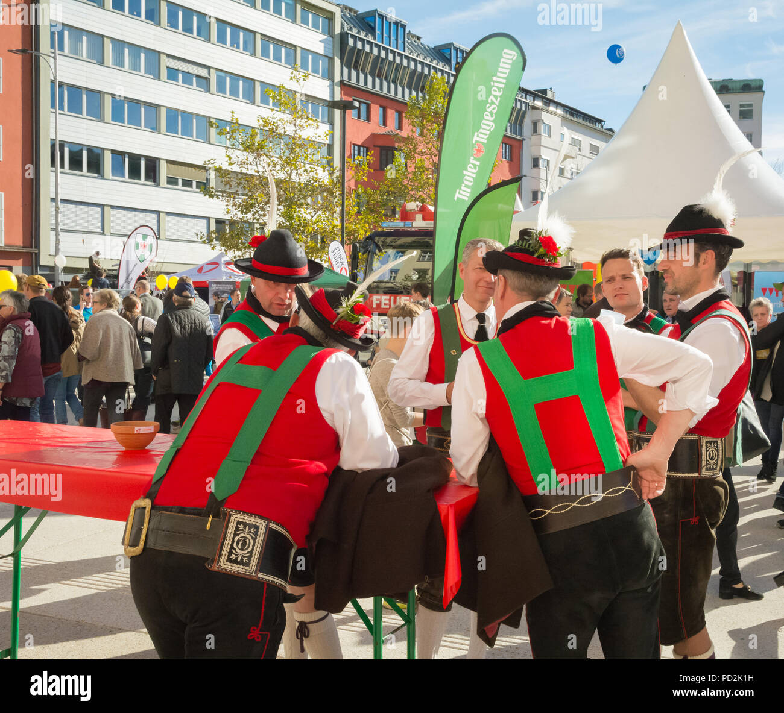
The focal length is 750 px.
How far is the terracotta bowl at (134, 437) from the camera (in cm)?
340.2
